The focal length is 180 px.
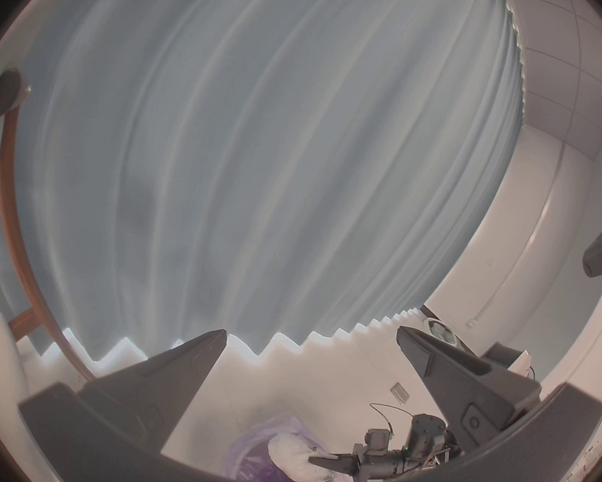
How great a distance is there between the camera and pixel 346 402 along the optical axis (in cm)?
60.2

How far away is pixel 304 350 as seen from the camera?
78.8 centimetres

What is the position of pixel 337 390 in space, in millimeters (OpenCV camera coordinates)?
(154, 656, 652)

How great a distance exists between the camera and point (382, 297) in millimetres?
952

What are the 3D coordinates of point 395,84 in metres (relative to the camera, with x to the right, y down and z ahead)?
(0.222, -0.376, 0.316)

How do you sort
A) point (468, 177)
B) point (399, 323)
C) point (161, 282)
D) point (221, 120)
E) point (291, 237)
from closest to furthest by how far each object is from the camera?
point (221, 120) → point (161, 282) → point (291, 237) → point (468, 177) → point (399, 323)

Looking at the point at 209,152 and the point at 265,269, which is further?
the point at 265,269

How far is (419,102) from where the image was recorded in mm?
322

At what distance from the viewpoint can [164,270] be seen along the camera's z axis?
28.7cm

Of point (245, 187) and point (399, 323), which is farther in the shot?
point (399, 323)

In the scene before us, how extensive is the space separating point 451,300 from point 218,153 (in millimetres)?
2457

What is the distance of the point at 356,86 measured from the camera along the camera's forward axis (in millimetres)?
301

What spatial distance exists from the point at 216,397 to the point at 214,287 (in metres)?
0.400

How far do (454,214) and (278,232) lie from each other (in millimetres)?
1033

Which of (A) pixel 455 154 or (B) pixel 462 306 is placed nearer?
(A) pixel 455 154

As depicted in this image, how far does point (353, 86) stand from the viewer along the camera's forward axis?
0.980 ft

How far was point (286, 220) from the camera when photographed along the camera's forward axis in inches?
17.43

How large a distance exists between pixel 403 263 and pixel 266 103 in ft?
2.906

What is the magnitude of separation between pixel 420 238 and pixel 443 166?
0.354 meters

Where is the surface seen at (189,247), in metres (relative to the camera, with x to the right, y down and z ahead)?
(-0.234, 0.013, 0.347)

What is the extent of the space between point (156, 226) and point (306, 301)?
58.9cm

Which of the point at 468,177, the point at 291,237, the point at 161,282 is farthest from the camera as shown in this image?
the point at 468,177

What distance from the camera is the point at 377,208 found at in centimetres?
55.2
